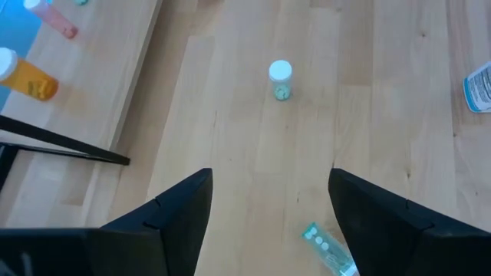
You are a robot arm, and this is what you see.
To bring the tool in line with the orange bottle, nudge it left.
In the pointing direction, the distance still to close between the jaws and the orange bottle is 229 millimetres.
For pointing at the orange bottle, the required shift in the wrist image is up.
